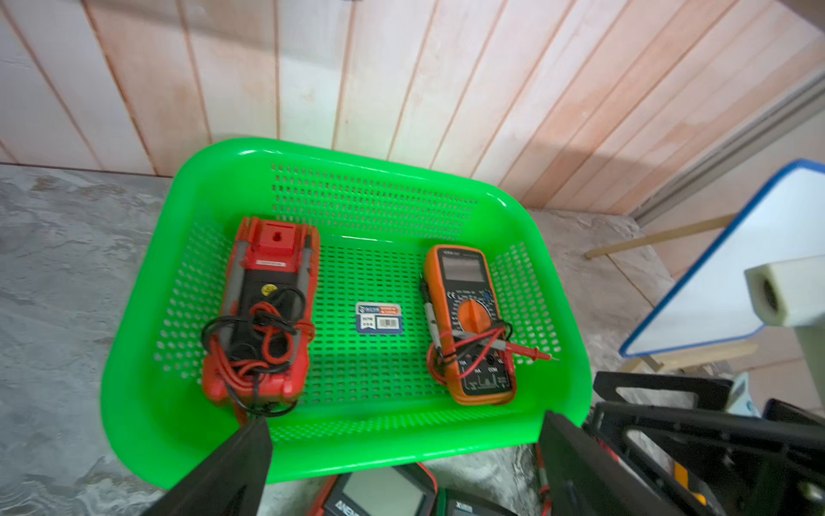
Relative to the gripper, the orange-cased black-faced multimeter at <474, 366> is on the right.
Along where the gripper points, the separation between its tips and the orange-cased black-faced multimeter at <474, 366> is 14.6cm.
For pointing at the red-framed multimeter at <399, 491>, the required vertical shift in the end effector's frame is down.
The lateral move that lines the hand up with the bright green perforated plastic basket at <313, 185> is 9.9cm left.
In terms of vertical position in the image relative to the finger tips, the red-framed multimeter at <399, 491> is further down.
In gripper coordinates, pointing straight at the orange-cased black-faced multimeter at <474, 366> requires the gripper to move down.
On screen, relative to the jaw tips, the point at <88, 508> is lower.
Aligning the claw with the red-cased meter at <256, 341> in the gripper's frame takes 11.4cm left and 6.1cm down.
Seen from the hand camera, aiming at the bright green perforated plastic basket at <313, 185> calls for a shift up.
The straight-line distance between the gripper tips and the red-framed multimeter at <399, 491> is 18.9cm.
